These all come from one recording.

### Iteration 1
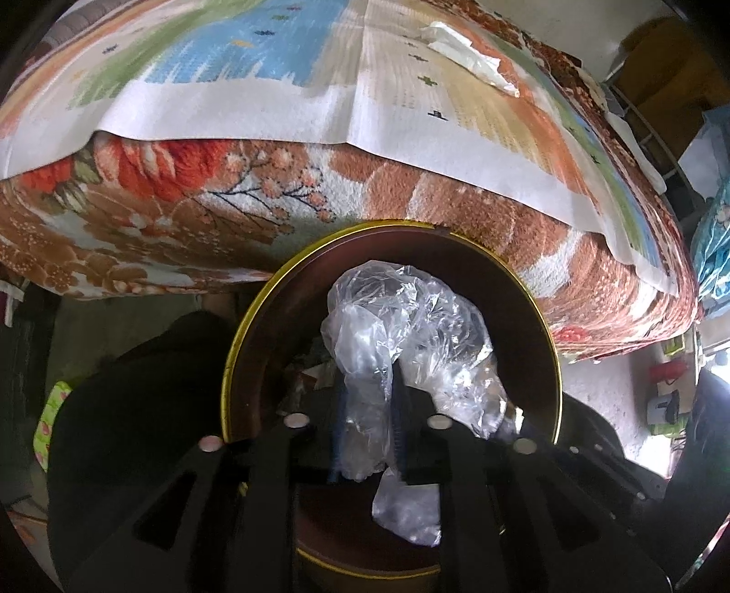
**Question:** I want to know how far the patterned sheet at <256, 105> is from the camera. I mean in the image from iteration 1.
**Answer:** 11.9 cm.

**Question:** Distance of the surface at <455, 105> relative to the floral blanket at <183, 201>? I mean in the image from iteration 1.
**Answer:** 20.2 cm.


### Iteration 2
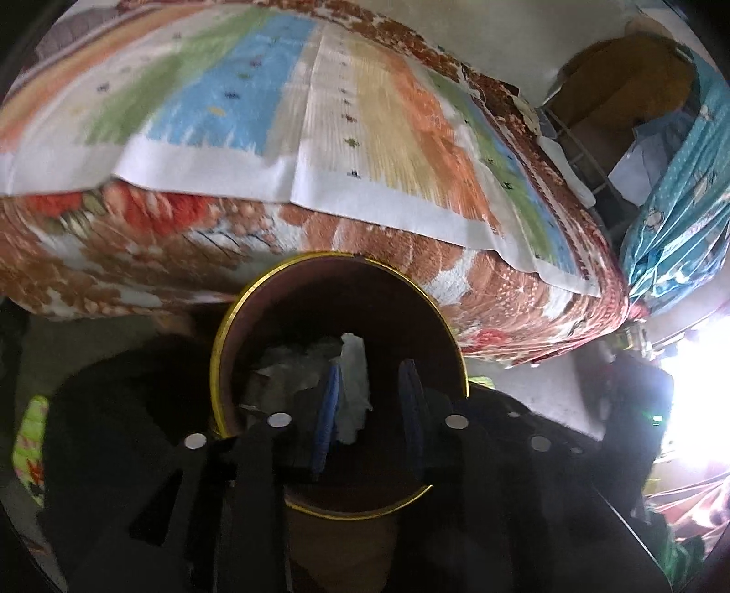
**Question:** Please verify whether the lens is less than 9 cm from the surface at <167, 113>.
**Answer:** No.

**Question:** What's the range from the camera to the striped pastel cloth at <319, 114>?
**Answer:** 26.6 cm.

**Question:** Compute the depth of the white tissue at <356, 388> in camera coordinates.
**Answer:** 36.2 cm.

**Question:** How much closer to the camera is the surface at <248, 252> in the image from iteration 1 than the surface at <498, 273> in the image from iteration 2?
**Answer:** 13.6 cm.

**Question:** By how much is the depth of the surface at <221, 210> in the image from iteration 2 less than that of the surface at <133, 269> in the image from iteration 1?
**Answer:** 9.8 cm.

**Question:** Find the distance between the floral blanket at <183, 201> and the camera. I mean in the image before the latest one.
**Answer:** 14.5 cm.

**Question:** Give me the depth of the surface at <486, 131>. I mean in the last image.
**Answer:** 61.7 cm.

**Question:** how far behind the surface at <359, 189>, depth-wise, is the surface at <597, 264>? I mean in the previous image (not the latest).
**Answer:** 6.5 cm.

